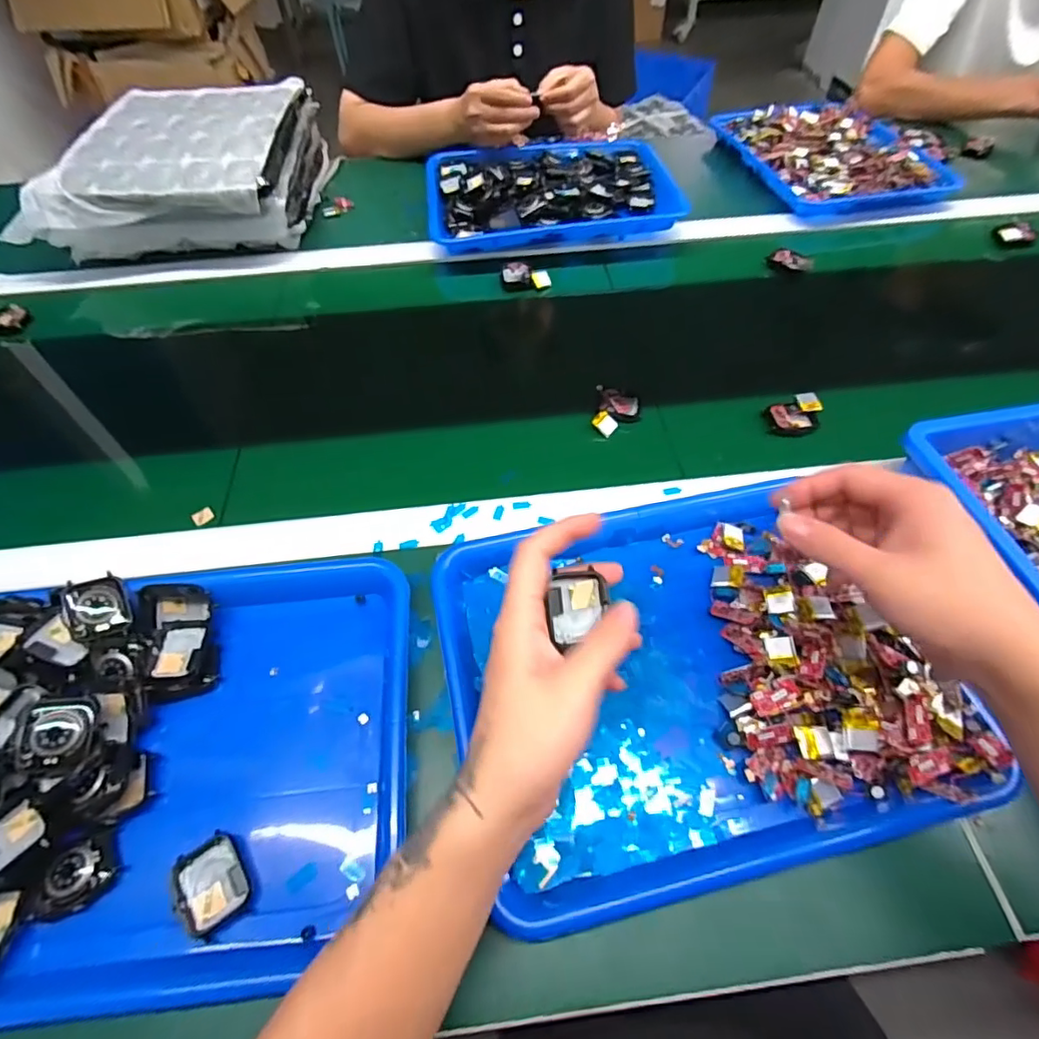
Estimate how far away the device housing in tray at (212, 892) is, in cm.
31.9
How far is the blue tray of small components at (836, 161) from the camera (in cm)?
81.7
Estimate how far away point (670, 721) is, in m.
0.345
